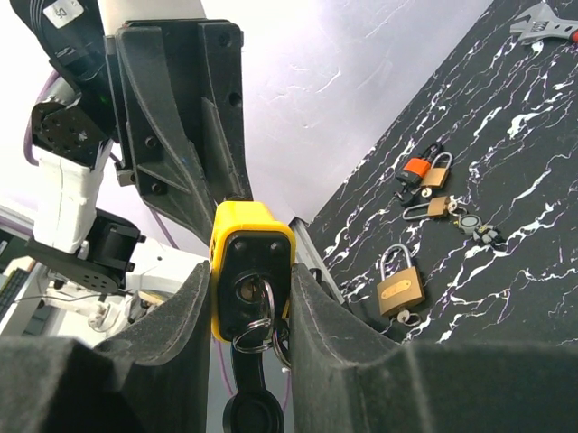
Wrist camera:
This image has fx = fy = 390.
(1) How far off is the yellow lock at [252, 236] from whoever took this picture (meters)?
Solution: The camera is 0.133m from the yellow lock at [252, 236].
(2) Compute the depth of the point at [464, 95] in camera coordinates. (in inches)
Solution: Depth: 26.3in.
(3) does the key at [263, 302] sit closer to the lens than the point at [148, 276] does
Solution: yes
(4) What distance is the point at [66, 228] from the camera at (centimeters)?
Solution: Approximately 42.8cm.
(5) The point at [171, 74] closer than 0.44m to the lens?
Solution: yes
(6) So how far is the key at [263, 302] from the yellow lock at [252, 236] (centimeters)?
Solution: The distance is about 2.6cm.
